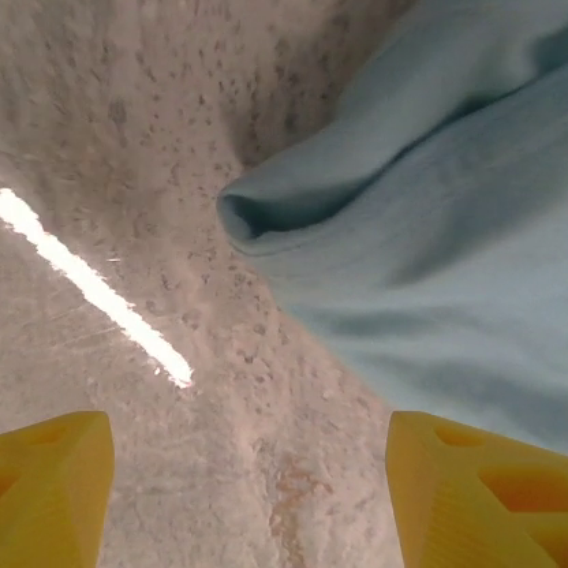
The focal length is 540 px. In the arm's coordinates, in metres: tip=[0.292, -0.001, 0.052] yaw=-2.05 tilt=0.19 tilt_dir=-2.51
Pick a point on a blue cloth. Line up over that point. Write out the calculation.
Blue cloth: at (467, 234)
Spot straight below the gripper: (220, 307)
Offset right in the image: about 0.049 m
Offset up in the image: about 0.023 m
Image right, in the arm's axes = (cos(yaw), sin(yaw)) = (cos(-2.05), sin(-2.05)) = (-0.461, -0.887)
Image up, in the arm's axes = (-sin(yaw), cos(yaw)) = (0.887, -0.461)
Move = offset right * image right + offset up * image up = 0.049 * (-0.461, -0.887) + 0.023 * (0.887, -0.461) = (-0.002, -0.054) m
Goal = tip + move = (0.292, -0.001) + (-0.002, -0.054) = (0.290, -0.055) m
Distance to move = sqrt((-0.002)^2 + (-0.054)^2) = 0.054 m
Lined up before the move (within 0.02 m)? 0.054 >= 0.02, so no
